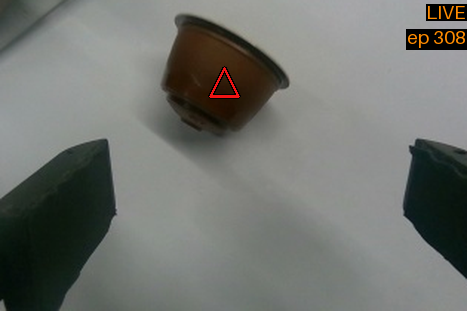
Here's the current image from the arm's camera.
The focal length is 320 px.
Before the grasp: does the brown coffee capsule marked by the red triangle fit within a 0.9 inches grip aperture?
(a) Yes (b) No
(b) No
